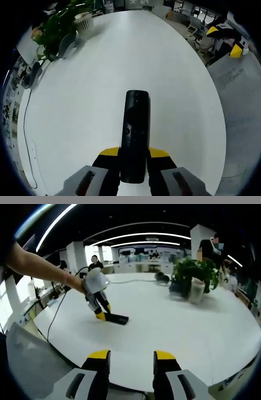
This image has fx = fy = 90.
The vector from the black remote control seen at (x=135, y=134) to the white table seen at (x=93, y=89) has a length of 11.8 centimetres.
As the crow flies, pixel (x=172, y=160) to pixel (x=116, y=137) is 8.8 centimetres.
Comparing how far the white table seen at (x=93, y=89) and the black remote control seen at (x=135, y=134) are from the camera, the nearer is the black remote control.
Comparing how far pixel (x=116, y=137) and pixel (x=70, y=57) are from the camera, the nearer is pixel (x=116, y=137).
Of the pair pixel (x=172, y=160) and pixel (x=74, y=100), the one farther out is pixel (x=74, y=100).
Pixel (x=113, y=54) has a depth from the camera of 19.3 centimetres.
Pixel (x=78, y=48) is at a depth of 23.0 centimetres.
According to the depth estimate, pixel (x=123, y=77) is 16.4 centimetres from the camera.
